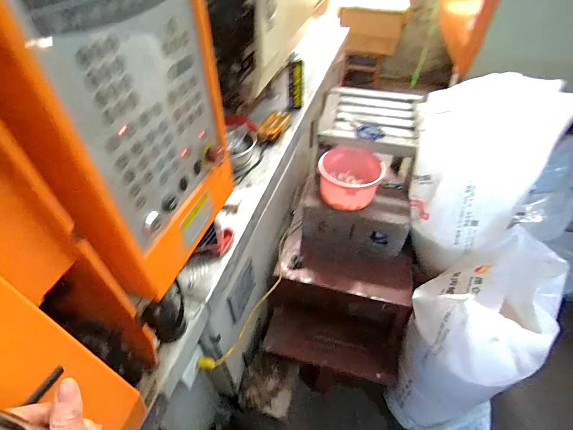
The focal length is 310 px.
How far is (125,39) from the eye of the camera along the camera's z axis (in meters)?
0.334

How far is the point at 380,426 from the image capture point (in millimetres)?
1179

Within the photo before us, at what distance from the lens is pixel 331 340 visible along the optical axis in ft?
3.863

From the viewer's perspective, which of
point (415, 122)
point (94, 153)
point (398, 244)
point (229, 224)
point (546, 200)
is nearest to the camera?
point (94, 153)

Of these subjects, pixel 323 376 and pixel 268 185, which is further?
pixel 323 376

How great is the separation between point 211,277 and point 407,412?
2.887ft

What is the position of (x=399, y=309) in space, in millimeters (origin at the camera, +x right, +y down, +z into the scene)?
(370, 308, 1014)

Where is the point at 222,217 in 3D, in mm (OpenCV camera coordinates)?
(-171, 6, 835)

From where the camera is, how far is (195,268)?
2.397 ft

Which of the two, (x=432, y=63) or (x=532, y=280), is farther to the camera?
(x=432, y=63)

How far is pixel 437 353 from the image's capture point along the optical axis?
882 mm

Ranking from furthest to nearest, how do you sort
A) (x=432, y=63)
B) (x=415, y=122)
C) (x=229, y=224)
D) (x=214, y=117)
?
(x=432, y=63)
(x=415, y=122)
(x=229, y=224)
(x=214, y=117)

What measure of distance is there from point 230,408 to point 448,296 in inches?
35.43

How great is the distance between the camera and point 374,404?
3.930 feet

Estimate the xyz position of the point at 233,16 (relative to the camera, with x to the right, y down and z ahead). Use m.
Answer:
(-0.172, -0.640, 1.001)

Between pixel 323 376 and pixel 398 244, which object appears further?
pixel 323 376

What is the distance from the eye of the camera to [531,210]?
1592 millimetres

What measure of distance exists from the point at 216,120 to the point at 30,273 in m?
0.362

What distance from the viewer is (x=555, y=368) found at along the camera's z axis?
1.114 m

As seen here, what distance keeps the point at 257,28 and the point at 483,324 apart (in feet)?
3.228

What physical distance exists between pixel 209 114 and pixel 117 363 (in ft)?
1.543

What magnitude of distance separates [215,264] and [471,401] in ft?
2.771

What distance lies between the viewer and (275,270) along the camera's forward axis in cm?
111.5
